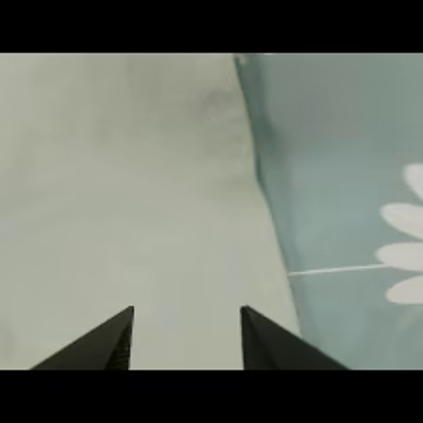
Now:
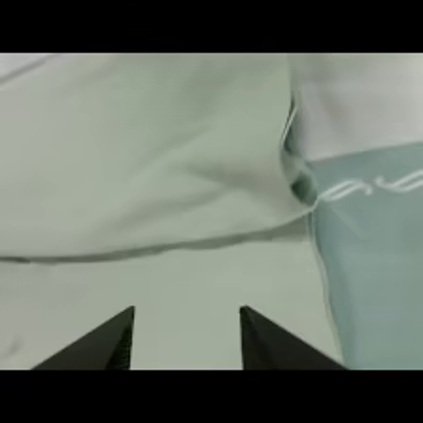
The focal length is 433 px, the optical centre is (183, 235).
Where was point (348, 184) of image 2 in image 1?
moved
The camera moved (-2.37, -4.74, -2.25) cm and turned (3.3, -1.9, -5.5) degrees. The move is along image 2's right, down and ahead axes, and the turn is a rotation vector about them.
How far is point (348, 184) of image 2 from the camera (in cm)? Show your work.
Match in image 1: it moved, so can't triangulate
Depth by eye ≈ 22.6 cm
